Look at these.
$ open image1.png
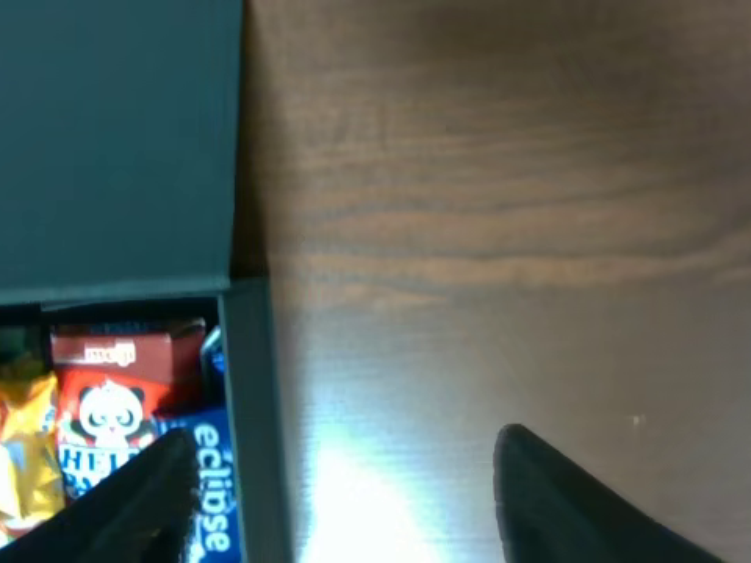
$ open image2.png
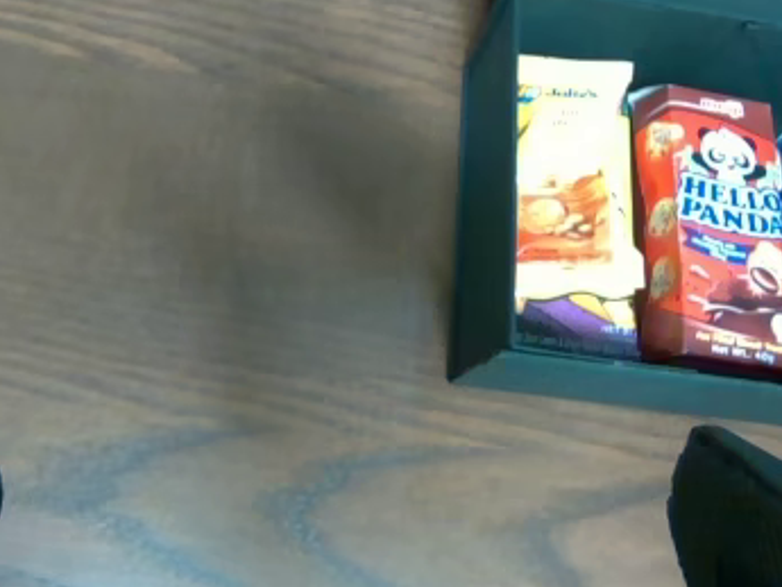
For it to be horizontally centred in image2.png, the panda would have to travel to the left.
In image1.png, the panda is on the left.
